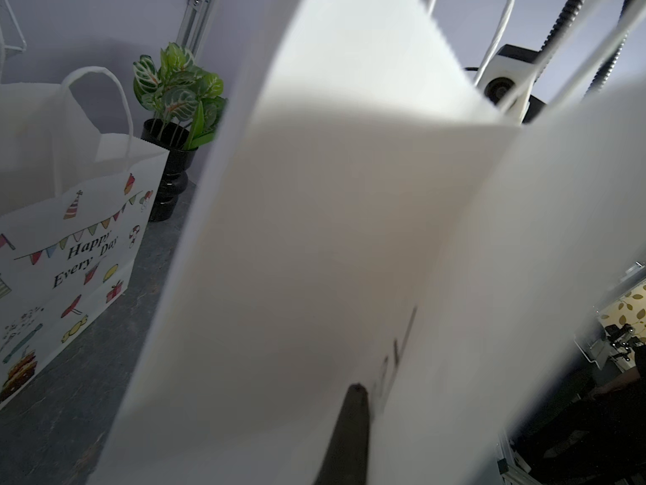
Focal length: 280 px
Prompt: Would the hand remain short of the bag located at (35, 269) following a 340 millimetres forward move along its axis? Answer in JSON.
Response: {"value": false}

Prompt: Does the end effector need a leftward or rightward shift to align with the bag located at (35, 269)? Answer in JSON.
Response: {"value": "left"}

